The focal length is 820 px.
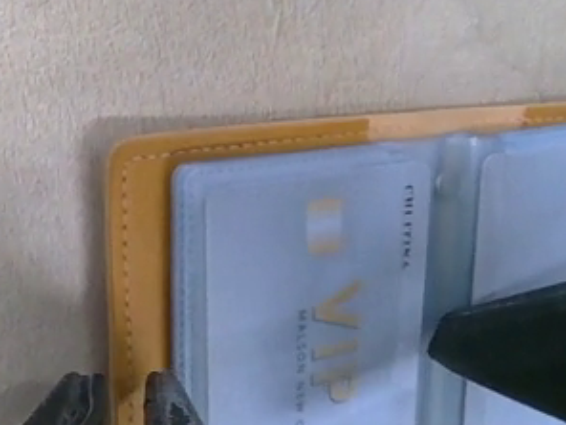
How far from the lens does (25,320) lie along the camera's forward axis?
145 millimetres

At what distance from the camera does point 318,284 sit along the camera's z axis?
16.6cm

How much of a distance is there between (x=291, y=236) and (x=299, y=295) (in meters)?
0.01

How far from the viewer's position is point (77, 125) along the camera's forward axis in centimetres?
14.3

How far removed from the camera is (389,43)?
17.6cm

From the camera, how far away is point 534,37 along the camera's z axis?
7.78 inches

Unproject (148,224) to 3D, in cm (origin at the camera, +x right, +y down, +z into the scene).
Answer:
(-2.5, 0.2, 14.7)

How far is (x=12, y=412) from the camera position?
0.15 metres

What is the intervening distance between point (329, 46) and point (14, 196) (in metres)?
0.07

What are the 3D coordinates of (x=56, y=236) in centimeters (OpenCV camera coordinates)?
(-4.1, 0.4, 14.5)

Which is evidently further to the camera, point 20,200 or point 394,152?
point 394,152

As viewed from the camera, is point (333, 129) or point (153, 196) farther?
point (333, 129)

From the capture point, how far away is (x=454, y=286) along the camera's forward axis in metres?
0.19

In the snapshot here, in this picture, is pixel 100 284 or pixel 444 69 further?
pixel 444 69

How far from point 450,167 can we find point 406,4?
3.5cm

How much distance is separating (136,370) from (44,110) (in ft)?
0.17

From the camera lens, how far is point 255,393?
16.3 centimetres

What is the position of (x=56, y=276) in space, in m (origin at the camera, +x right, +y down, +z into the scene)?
(-0.042, 0.012, 0.146)

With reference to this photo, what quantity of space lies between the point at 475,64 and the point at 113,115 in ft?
0.28

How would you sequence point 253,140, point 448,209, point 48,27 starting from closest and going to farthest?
1. point 48,27
2. point 253,140
3. point 448,209

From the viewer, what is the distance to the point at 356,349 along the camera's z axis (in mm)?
175

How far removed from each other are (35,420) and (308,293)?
0.07 metres

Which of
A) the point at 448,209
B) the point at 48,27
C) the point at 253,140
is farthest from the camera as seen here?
the point at 448,209
